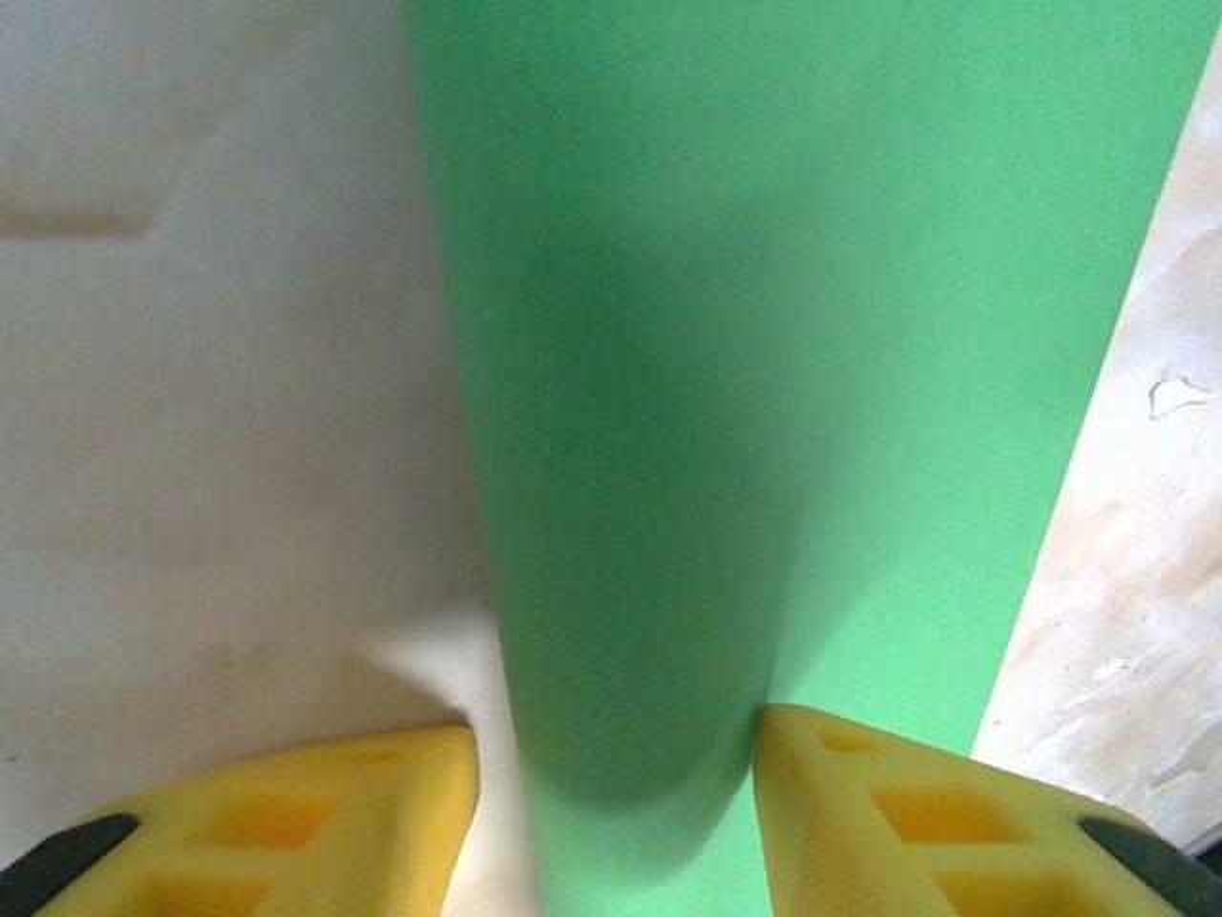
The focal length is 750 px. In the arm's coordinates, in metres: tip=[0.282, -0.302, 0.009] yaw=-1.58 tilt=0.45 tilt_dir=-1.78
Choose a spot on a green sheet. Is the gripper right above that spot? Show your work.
Green sheet: at (787, 258)
Where the gripper would land: (605, 739)
Error right in the image ~ 0.019 m
Error up in the image ~ 0.058 m
Image right, in the arm's axes = (cos(yaw), sin(yaw)) = (cos(-1.58), sin(-1.58)) = (-0.009, -1.000)
Image up, in the arm's axes = (-sin(yaw), cos(yaw)) = (1.000, -0.009)
Move = error right * image right + error up * image up = 0.019 * (-0.009, -1.000) + 0.058 * (1.000, -0.009) = (0.058, -0.020) m
Target = tip + move = (0.282, -0.302) + (0.058, -0.020) = (0.340, -0.322) m
Distance to move = sqrt(0.058**2 + (-0.020)**2) = 0.061 m
Lined up (within 0.02 m)? 0.061 >= 0.02, so no
